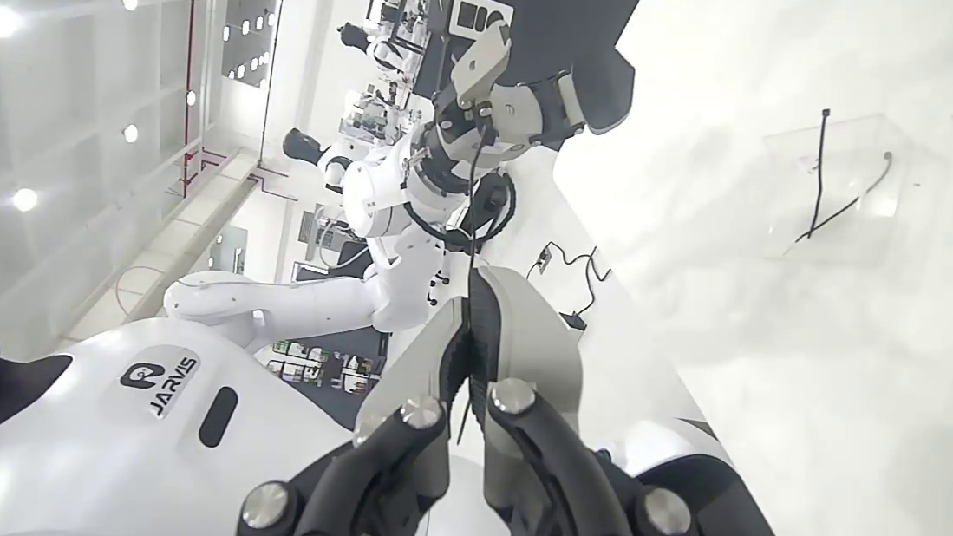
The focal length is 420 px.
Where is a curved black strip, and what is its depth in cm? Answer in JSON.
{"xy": [225, 399], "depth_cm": 41.4}
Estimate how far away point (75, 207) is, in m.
3.65
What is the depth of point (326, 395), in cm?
344.4
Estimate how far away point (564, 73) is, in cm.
30.2
